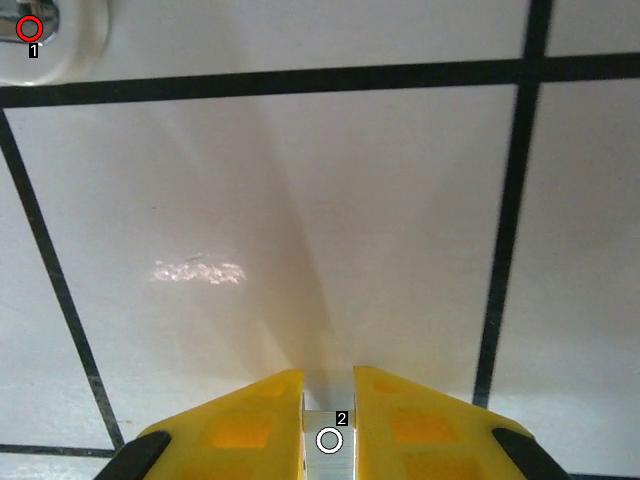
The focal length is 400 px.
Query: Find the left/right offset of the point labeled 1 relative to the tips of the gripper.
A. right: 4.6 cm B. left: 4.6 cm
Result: B. left: 4.6 cm
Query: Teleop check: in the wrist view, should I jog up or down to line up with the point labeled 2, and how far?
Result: down: 1.9 cm
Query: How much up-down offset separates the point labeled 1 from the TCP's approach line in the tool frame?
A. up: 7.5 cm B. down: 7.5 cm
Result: A. up: 7.5 cm
